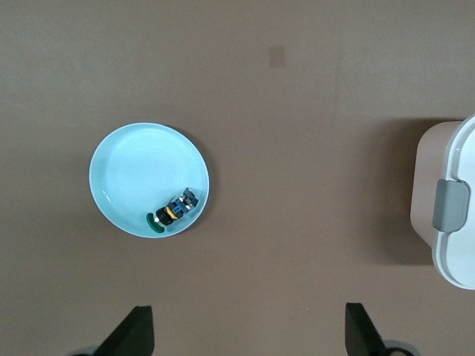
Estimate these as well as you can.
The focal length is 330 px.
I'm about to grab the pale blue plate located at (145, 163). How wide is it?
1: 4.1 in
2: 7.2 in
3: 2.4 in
2
